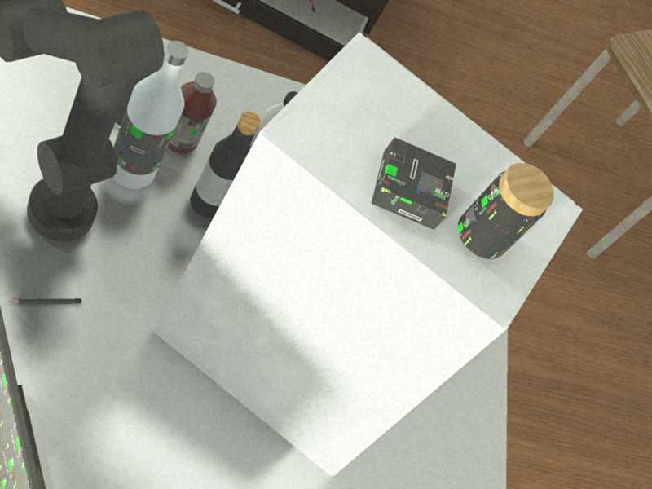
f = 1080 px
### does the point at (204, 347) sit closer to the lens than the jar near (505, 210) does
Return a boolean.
false

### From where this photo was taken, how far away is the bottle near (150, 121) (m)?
1.54

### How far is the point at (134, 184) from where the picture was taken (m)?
1.68

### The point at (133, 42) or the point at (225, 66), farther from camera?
point at (225, 66)

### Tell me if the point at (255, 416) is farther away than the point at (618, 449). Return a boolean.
false

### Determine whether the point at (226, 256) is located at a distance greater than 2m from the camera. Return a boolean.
false

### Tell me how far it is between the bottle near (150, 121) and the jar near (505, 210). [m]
0.62

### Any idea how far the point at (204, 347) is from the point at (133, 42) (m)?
0.47

